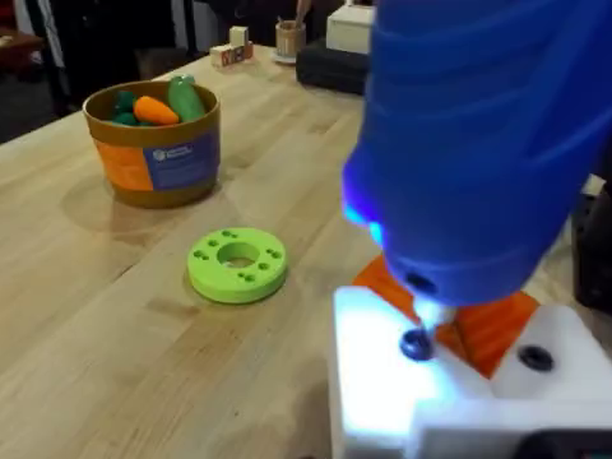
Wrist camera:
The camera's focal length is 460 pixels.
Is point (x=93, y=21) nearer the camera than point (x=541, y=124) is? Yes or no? no
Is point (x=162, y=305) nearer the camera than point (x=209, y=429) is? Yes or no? no
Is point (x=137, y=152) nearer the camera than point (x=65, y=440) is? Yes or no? no
